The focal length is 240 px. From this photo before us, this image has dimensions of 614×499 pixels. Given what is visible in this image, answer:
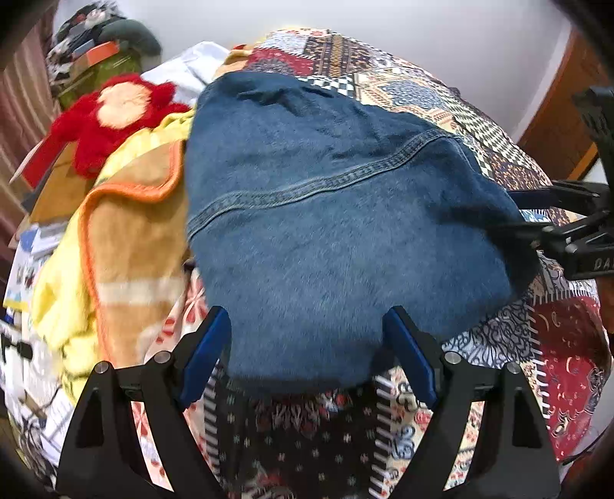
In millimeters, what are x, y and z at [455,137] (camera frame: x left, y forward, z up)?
(-126, 156, 94)

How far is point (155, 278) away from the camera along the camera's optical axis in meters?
0.168

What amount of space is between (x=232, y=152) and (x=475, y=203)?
0.184 m

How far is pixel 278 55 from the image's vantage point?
1.404 feet

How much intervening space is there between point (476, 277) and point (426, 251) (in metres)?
0.038

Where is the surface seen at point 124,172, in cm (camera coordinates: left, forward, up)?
(14.6, 14.0, 6.0)

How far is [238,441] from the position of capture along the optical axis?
0.414 ft

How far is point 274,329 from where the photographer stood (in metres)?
0.119

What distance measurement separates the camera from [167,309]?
178 millimetres

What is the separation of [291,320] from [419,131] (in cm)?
17.9

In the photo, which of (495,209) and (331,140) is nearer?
(495,209)

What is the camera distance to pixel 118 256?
138 millimetres

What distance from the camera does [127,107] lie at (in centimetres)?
28.3

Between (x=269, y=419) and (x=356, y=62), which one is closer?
(x=269, y=419)

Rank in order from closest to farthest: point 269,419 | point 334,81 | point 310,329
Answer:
point 310,329 → point 269,419 → point 334,81

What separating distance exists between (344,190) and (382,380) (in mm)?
140

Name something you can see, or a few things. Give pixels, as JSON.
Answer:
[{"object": "red plush", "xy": [115, 115]}, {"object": "patchwork quilt", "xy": [568, 346]}]

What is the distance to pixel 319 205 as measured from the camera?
15.3 cm
